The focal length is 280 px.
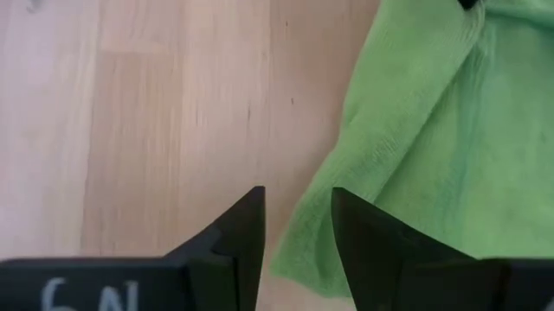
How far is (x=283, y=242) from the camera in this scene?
137 mm

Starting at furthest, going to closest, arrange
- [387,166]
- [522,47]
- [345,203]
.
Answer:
[522,47] > [387,166] > [345,203]

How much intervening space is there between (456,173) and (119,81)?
18.9 cm

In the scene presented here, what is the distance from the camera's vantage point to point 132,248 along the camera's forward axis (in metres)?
0.140

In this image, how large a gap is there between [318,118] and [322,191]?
0.135ft

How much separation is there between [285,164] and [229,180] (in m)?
0.030

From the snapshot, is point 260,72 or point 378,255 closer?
point 378,255

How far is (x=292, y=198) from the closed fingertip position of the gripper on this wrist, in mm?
39

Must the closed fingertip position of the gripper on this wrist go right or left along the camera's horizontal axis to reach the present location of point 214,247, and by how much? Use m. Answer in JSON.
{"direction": "left", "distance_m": 0.024}

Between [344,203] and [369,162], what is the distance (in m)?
0.048

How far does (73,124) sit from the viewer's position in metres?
0.145

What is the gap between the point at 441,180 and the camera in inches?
6.02

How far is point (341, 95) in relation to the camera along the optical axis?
157mm

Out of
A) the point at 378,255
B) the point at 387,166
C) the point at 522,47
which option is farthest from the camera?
the point at 522,47

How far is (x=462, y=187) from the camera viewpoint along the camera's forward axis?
15.4cm

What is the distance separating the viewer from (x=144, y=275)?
3.6 cm

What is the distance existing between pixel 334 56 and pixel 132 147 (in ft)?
0.392

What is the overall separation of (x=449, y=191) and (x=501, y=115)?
0.056 m

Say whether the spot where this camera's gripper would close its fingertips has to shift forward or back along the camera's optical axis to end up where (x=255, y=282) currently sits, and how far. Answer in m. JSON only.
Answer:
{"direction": "back", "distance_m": 0.024}

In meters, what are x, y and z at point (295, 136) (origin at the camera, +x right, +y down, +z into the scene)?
(0.010, -0.010, 0.152)

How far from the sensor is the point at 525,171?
15.7 cm

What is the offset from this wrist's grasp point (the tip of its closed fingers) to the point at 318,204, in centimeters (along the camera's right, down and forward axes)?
(0.9, 0.5, 2.7)

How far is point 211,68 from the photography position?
0.154 metres

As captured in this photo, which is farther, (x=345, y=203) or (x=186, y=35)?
(x=186, y=35)

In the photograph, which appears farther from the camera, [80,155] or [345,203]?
[80,155]

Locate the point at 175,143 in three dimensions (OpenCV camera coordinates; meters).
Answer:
(-0.053, -0.006, 0.148)

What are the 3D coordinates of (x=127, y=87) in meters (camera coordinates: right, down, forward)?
(-0.080, -0.036, 0.150)
